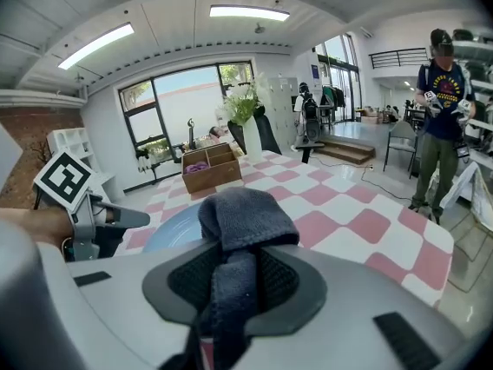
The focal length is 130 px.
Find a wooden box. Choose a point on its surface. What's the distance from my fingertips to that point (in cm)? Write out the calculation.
Where the fingertips would meet: at (230, 236), depth ≈ 10.7 cm
Wooden box: at (222, 171), depth ≈ 43.5 cm
Forward = object depth - fingertip depth = 43.5 - 10.7 = 32.8 cm
Right of the fingertips ≈ -4.8 cm
Down from the fingertips ≈ -6.4 cm
Total distance = √(forward² + right² + down²) = √(32.8² + (-4.8)² + (-6.4)²) = 33.8 cm
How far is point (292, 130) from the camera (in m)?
3.20
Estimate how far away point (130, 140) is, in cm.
262.1
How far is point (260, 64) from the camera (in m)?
2.82
